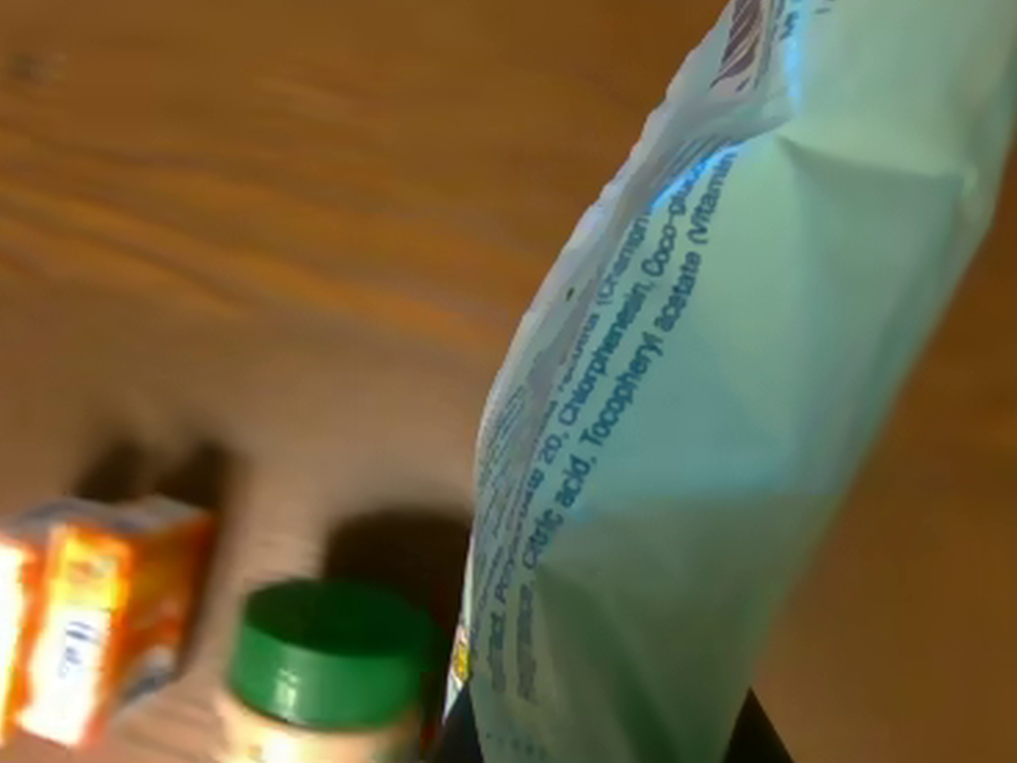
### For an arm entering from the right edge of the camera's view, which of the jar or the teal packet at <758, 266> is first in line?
the teal packet

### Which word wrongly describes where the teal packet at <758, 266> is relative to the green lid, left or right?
left

